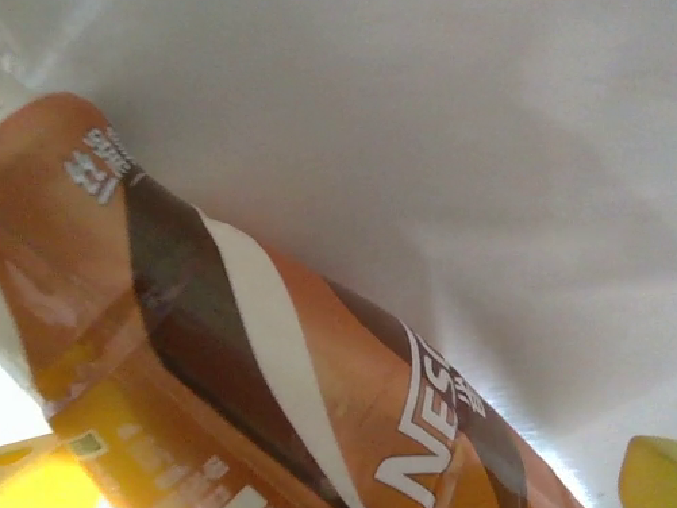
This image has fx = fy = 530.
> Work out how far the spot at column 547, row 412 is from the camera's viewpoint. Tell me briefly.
Depth: 135 millimetres.
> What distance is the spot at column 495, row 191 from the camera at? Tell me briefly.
Maybe 101 millimetres.
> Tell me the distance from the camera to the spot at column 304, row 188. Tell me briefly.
About 98 millimetres from the camera.
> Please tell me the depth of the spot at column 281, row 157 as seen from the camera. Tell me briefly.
Close to 95 millimetres.
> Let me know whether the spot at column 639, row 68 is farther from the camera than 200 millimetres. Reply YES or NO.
NO
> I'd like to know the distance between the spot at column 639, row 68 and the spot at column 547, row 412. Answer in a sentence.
My estimate is 86 millimetres.
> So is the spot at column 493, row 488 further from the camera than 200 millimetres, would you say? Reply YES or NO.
NO
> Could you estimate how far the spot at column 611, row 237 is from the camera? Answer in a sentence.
That's 109 millimetres.
